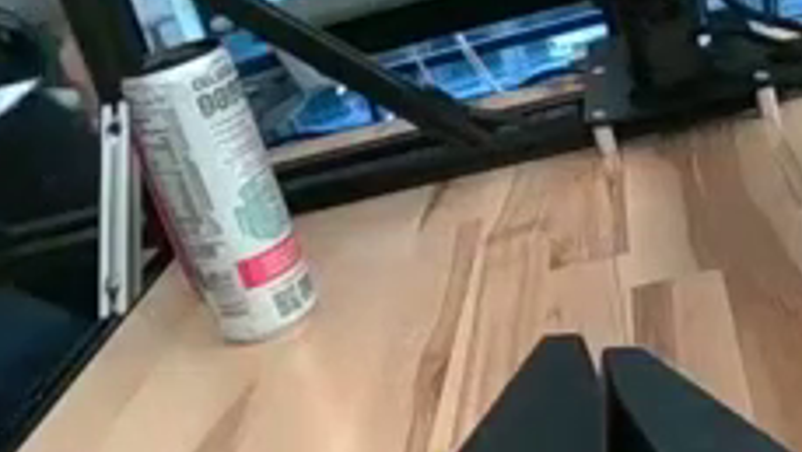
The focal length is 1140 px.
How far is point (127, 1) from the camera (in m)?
0.763
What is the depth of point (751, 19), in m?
0.819
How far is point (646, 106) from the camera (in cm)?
75.0
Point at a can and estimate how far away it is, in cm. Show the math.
Location: (197, 138)
Edges: (165, 50), (267, 334)
Apparent size = √((267 - 165)² + (334 - 50)²) = 302 px
True size ≈ 15.8 cm
Depth = focal length × true size / apparent size = 1140 × 15.8 / 302 = 59.6 cm
